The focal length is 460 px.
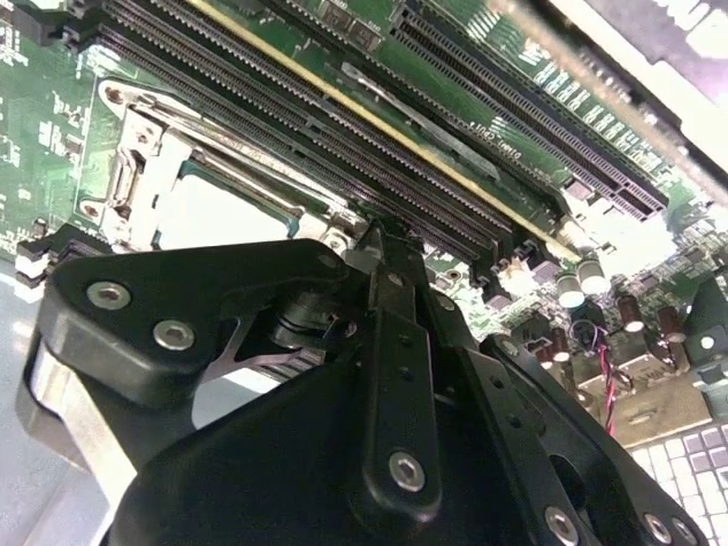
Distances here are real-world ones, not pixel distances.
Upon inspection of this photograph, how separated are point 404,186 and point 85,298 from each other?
9.8 centimetres

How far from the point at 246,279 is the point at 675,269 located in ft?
0.466

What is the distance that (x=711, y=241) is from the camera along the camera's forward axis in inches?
5.62

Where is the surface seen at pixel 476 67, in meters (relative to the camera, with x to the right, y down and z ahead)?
(0.026, -0.048, 0.106)

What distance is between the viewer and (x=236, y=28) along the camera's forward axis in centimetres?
11.5

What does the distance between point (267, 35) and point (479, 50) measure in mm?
53

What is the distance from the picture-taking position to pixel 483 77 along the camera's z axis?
0.107m

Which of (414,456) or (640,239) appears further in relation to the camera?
(640,239)

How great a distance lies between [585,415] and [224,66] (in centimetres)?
12.7

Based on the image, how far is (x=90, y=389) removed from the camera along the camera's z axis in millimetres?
66

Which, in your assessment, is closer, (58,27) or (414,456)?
(414,456)

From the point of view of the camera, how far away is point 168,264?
8.3cm

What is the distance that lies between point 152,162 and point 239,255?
7.1 cm

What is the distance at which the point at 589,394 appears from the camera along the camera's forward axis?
183 mm

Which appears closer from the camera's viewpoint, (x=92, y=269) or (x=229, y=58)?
(x=92, y=269)

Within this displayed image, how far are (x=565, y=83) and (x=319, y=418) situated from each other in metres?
0.102

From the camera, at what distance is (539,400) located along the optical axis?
103 millimetres

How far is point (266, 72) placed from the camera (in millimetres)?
122

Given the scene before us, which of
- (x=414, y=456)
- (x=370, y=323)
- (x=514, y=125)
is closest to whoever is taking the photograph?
(x=414, y=456)

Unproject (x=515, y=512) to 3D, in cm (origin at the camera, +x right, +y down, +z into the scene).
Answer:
(2.2, 3.4, 6.5)

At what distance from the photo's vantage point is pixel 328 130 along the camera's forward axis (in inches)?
5.21

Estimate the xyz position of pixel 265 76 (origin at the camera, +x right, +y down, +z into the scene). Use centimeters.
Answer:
(-2.7, -5.4, 12.3)

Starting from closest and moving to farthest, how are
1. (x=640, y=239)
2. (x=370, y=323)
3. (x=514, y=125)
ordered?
(x=370, y=323), (x=514, y=125), (x=640, y=239)
